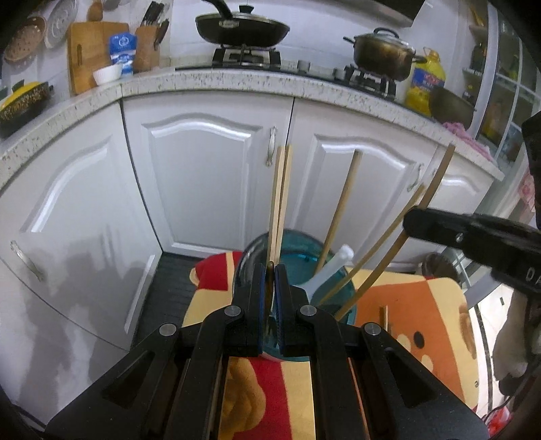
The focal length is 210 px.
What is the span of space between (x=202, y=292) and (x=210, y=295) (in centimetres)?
1.4

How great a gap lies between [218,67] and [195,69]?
2.42 inches

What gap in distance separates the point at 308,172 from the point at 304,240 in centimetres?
36.8

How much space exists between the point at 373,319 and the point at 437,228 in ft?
0.878

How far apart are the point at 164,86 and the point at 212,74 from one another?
0.117m

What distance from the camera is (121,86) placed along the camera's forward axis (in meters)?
0.333

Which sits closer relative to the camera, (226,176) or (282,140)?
(282,140)

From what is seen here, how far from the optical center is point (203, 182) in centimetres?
57.8

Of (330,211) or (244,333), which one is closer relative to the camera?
(244,333)

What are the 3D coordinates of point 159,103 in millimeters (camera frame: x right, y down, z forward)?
(-266, -289, 401)

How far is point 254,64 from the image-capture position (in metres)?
0.537

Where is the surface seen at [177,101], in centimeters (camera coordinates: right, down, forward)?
(-21.4, -28.4, 40.3)

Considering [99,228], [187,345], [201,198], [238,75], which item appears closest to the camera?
[187,345]

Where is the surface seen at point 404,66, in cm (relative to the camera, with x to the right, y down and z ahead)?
(46.6, -52.7, 44.4)

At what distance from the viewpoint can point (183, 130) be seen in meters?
0.459

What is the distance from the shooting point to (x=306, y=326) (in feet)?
0.239

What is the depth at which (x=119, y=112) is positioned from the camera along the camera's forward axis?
0.389 m

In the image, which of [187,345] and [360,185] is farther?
[360,185]

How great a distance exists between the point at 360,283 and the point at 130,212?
653mm

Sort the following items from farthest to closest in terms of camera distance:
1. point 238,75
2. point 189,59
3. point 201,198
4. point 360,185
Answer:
point 189,59 > point 201,198 > point 360,185 > point 238,75

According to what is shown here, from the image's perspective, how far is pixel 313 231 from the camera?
0.700m

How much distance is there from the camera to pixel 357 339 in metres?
0.065

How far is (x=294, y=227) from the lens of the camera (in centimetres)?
69.2
